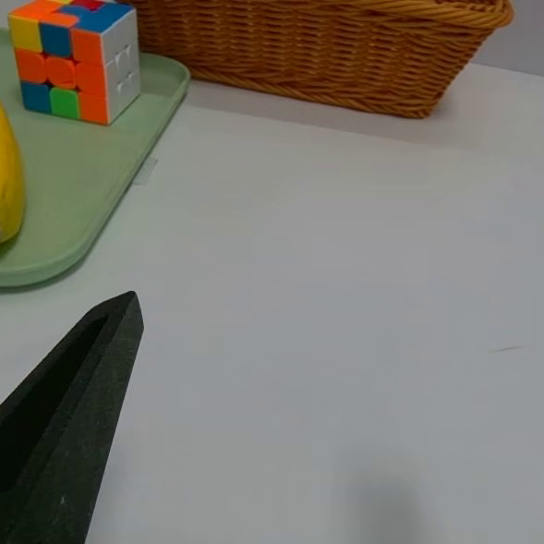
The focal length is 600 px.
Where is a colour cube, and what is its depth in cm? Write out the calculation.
Location: (75, 38)
Opposite edges: (16, 62), (139, 62)
Size in the image = 139 - 16 = 123 px
Actual size ~ 7.2 cm
Depth = focal length * actual size / size in the image = 600 * 7.2 / 123 = 35.1 cm
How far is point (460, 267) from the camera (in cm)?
31.7
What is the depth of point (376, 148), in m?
0.404
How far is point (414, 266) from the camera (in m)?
0.310
